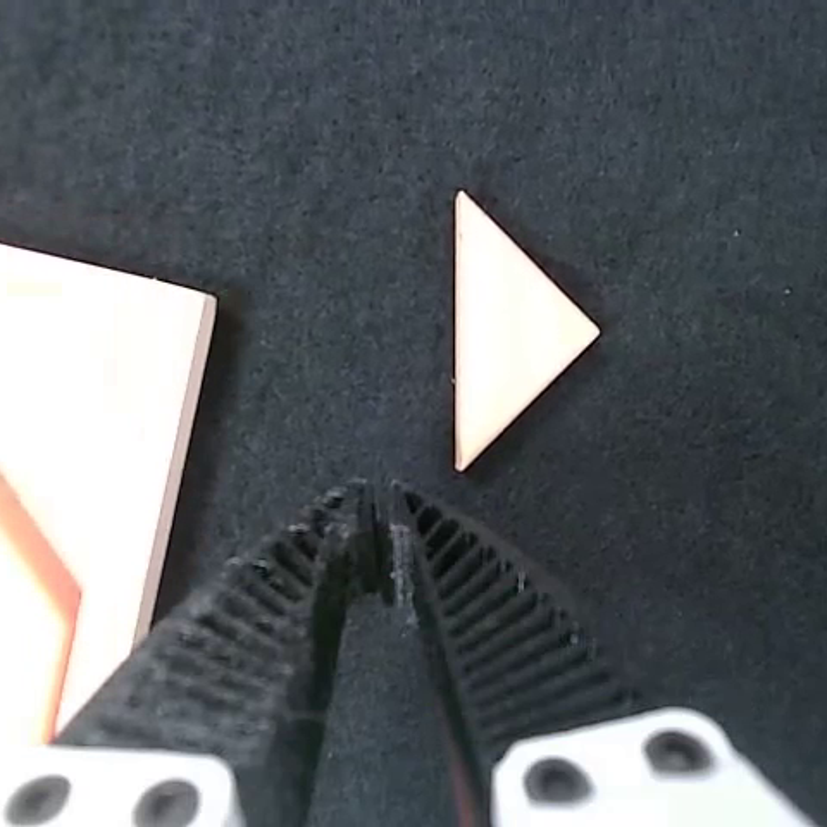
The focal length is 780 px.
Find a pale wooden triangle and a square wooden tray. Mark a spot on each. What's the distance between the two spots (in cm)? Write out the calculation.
Pale wooden triangle: at (509, 329), depth ≈ 14.1 cm
Square wooden tray: at (181, 343), depth ≈ 14.3 cm
Gap across the image ≈ 6.0 cm
Depth gap = 14.3 − 14.1 = 0.2 cm
Straight-line distance = √(gap across the image² + depth gap²) = √(6.0² + 0.2²) = 6.0 cm
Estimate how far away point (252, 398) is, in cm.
14.3
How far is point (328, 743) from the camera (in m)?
0.148
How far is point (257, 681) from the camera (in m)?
0.090
